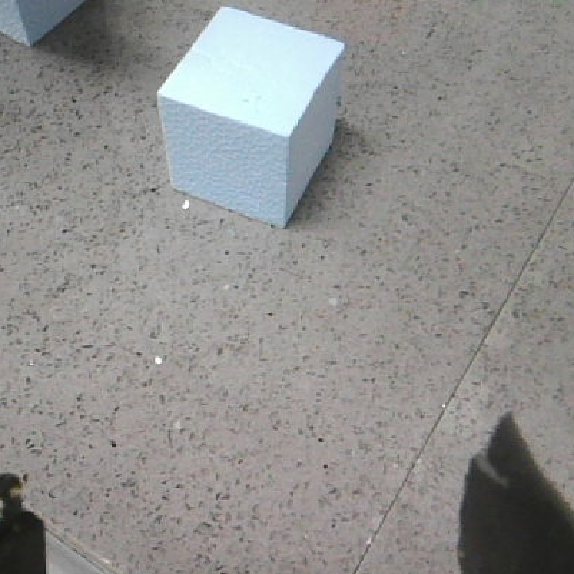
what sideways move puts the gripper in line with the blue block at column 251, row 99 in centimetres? right: 0.3
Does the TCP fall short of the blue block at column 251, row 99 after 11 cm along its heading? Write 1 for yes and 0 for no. 1
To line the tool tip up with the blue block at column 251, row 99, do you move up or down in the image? up
